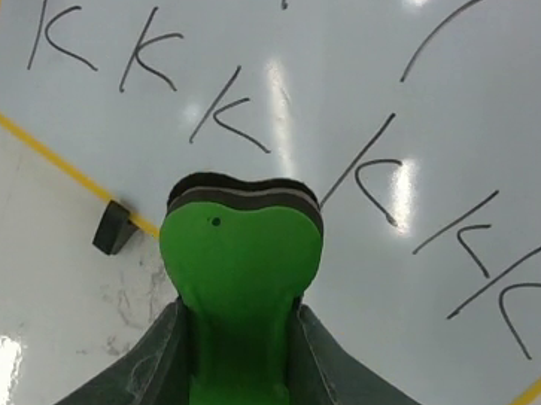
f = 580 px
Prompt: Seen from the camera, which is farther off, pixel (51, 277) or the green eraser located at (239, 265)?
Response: Pixel (51, 277)

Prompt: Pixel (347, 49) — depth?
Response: 26.6 cm

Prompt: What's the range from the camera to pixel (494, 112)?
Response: 25.6 cm

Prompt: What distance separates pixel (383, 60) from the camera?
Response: 26.3 cm

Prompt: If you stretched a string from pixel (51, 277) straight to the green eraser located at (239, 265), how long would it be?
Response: 23.8 cm

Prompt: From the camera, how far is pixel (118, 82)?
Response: 30.3 cm

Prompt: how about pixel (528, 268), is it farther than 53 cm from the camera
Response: No

